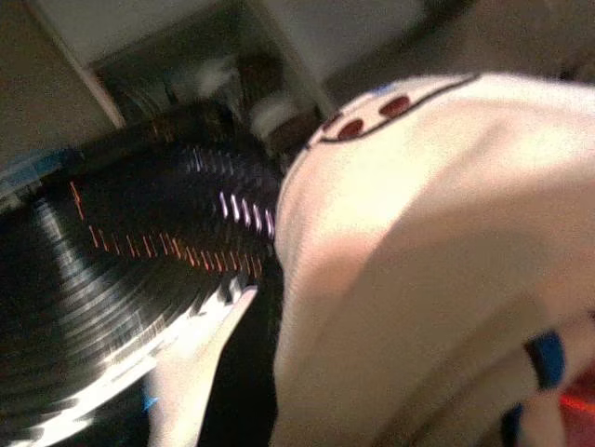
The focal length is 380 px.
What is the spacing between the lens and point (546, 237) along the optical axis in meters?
0.07

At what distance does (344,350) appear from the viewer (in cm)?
7.4

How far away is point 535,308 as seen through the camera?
0.07m

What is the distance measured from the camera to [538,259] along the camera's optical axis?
0.07m

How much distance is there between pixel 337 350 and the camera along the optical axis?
74mm

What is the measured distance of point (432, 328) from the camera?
0.252 ft

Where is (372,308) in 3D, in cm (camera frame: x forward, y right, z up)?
(7.7, 1.5, -1.8)

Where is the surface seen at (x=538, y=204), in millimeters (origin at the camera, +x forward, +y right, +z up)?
(73, 47, 4)

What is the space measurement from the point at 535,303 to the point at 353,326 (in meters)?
0.04

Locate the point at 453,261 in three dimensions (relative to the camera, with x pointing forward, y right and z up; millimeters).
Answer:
(78, 32, -8)

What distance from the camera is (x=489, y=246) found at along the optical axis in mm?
77

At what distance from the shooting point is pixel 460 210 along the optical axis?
3.08 inches

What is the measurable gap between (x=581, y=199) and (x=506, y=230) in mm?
14

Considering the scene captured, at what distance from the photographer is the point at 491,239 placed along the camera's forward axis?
77 millimetres

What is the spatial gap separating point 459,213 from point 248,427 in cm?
5.8
